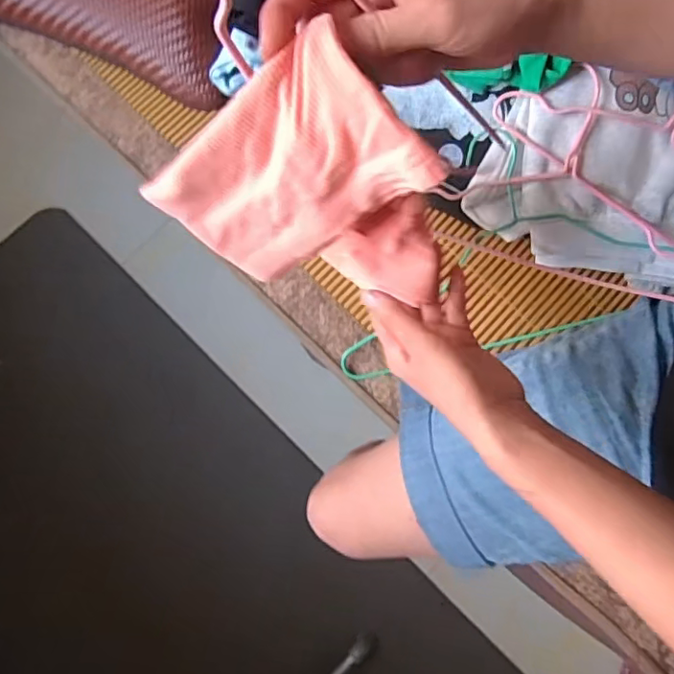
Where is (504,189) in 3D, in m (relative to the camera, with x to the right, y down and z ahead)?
(0.158, -0.138, 0.506)

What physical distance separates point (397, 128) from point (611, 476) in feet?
0.75

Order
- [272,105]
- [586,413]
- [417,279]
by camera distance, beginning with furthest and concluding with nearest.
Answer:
[586,413] > [417,279] > [272,105]

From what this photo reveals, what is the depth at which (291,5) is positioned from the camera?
0.790ft

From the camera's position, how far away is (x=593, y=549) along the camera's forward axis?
30.7 cm

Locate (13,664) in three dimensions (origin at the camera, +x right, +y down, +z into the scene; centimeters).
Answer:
(-50.3, 51.4, 105.1)

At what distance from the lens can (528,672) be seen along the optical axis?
0.96m

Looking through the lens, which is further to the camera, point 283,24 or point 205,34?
point 205,34

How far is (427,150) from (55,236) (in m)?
1.04

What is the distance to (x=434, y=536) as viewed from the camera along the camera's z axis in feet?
1.63

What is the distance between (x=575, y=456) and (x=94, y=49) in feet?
2.10

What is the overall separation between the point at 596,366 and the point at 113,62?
0.60m

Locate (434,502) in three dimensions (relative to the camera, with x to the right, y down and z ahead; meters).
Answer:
(0.084, 0.134, 0.481)

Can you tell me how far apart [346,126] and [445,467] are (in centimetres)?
32.0

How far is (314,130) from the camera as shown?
0.838 feet

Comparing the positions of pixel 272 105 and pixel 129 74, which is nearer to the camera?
pixel 272 105

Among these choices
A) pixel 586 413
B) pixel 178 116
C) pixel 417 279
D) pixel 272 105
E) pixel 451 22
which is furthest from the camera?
pixel 178 116

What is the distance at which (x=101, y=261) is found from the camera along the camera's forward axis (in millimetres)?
1127

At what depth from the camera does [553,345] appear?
1.624 ft

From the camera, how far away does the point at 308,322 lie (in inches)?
22.68

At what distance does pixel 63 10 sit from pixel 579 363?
0.64 meters

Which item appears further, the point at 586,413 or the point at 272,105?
the point at 586,413

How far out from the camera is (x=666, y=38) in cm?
27.3
